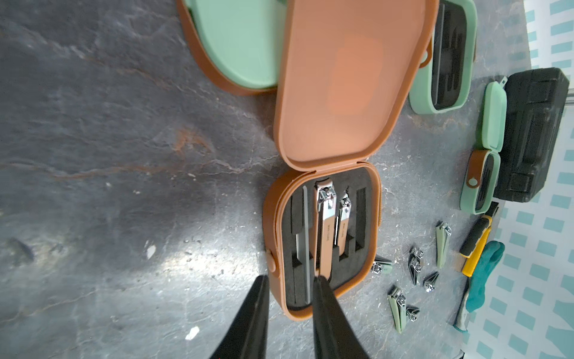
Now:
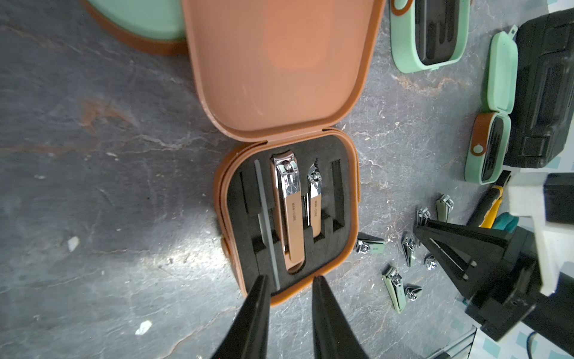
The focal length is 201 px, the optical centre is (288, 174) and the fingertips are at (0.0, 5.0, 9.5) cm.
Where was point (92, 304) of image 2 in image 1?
[156, 308]
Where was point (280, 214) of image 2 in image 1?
[317, 234]
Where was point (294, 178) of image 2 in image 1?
[332, 203]
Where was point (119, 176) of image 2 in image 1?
[194, 194]
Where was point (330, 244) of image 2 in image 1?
[351, 263]
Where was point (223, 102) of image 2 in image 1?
[291, 139]
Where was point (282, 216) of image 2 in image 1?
[318, 236]
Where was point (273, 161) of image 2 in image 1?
[316, 187]
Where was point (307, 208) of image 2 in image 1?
[336, 229]
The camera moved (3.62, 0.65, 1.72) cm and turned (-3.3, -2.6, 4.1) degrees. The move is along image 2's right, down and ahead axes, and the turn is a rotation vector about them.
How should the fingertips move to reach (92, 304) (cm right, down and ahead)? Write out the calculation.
Same point in image 1: (156, 308)
Lens distortion: small
With the camera's turn undone = (156, 308) rotated by (3.3, 2.6, -4.1) degrees = (182, 297)
Shift in x = 182 - 92 = 90 px
Pixels from centre = 182 - 288 = -106 px
Depth = (focal length × move right - pixels from centre × move ahead) / shift = (201 × 3.62 - (-106) × 1.72) / 90 = (727.62 - (-182.32)) / 90 = 909.94 / 90 = 10.1 cm
Right of the camera ≈ -9.9 cm
Down from the camera ≈ 6.1 cm
Offset = (right, down, depth) - fingertips = (-9.9, 6.1, 10.1) - (0.0, 5.0, 9.5) = (-9.9, 1.1, 0.6) cm
Is that point where the fingertips would close? no
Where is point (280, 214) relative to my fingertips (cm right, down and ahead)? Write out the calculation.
Same point in image 1: (317, 234)
Lens distortion: small
With the camera's turn undone = (317, 234) rotated by (3.3, 2.6, -4.1) degrees = (330, 220)
Shift in x = 330 - 280 = 50 px
Pixels from centre = 330 - 288 = 42 px
Depth = (focal length × move right - pixels from centre × move ahead) / shift = (201 × 3.62 - 42 × 1.72) / 50 = (727.62 - 72.24) / 50 = 655.38 / 50 = 13.1 cm
Right of the camera ≈ -0.6 cm
Down from the camera ≈ 2.4 cm
Offset = (right, down, depth) - fingertips = (-0.6, 2.4, 13.1) - (0.0, 5.0, 9.5) = (-0.6, -2.6, 3.6) cm
Is that point where the fingertips would close? no
